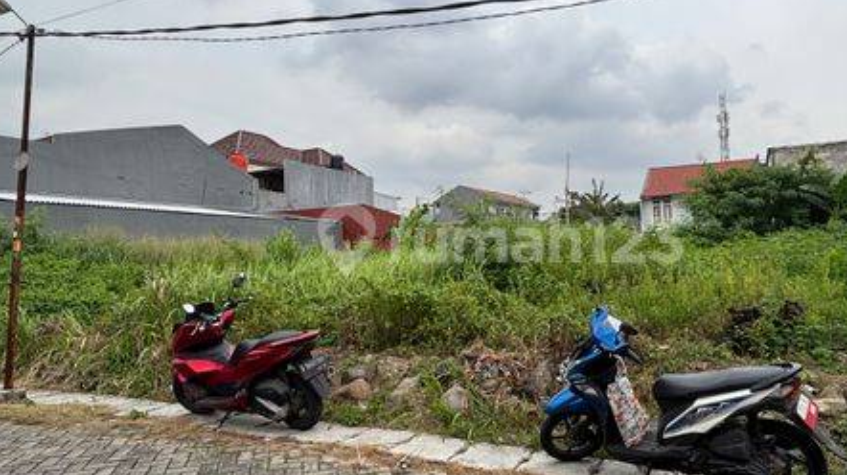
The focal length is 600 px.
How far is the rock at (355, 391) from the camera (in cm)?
563.7
